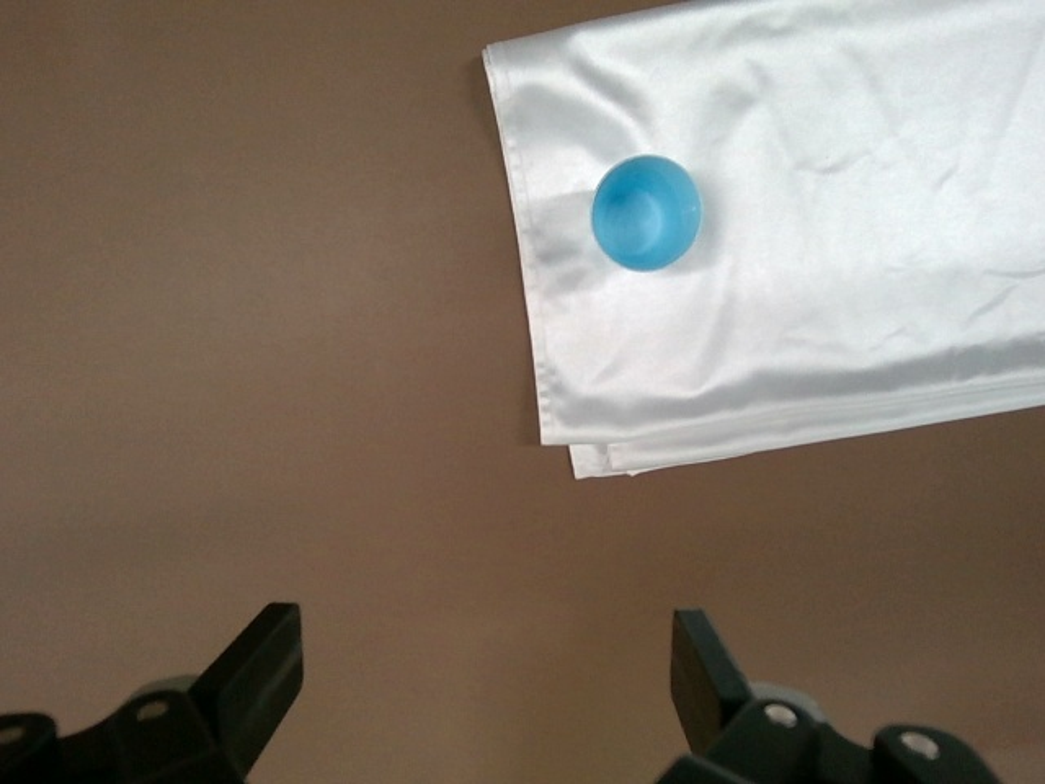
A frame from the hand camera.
(1) Where in the image do you see the cloth, and how far from the camera (in mm)?
Solution: (x=849, y=245), 503 millimetres
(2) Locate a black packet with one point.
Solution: not in frame
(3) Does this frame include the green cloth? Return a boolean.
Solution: false
